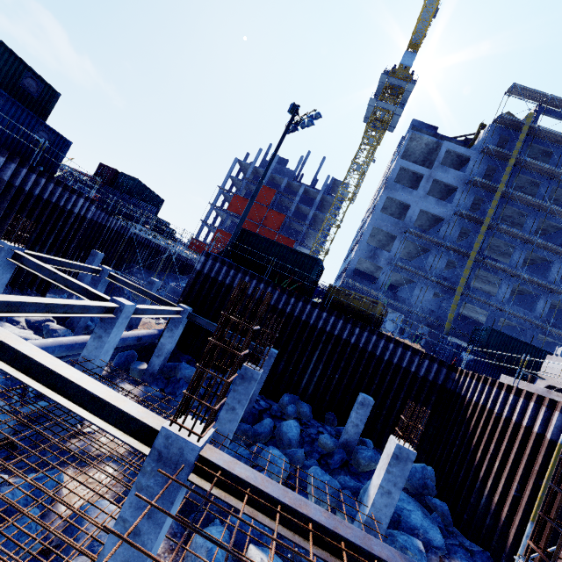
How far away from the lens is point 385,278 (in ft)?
103

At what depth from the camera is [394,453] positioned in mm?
8055

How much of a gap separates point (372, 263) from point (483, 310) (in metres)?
12.5

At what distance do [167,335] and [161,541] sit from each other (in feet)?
36.0

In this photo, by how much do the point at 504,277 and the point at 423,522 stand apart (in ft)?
97.8

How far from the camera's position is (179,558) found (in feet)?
23.0

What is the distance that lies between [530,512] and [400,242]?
26.4m

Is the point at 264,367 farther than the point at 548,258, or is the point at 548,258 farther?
the point at 548,258

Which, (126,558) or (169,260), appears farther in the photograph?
(169,260)

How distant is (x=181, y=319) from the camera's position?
14.2 m

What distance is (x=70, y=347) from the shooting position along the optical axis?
1065 cm

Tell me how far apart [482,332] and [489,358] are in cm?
236

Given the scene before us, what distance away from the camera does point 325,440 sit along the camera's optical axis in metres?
12.8

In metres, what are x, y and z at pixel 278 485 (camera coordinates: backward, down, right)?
(-3.97, 2.88, -0.03)

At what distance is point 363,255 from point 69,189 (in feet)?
88.1

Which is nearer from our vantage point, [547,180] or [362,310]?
[362,310]

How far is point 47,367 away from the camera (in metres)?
4.18

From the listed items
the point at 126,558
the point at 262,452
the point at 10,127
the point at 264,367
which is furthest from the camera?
the point at 10,127

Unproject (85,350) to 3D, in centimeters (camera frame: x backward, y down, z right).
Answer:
(-925, 230, -643)

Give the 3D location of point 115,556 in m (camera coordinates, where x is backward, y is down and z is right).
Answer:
(-3.65, 3.58, -2.15)

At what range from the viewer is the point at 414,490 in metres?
11.2

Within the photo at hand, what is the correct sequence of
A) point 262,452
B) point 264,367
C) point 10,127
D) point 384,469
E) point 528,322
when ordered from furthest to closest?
point 528,322
point 10,127
point 264,367
point 262,452
point 384,469

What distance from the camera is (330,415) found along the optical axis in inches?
595
